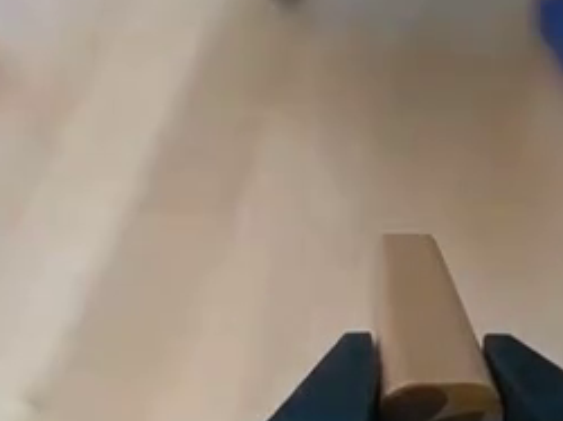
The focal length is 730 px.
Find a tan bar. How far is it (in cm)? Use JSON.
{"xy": [419, 325], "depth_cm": 10.5}
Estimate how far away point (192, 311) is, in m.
0.279
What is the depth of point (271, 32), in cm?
34.2
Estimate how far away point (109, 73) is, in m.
0.346
